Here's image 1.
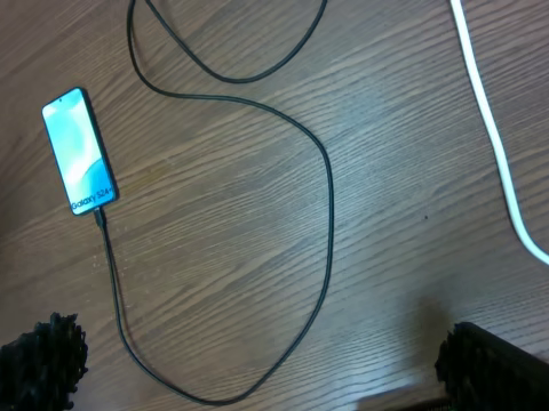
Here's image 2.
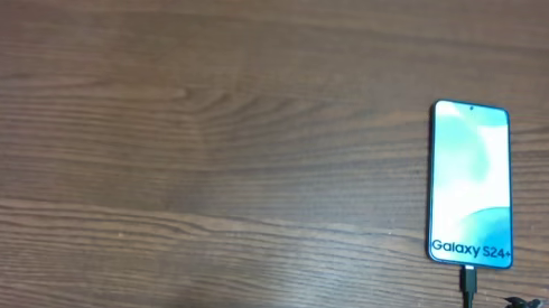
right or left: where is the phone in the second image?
right
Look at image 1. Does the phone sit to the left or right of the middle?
left
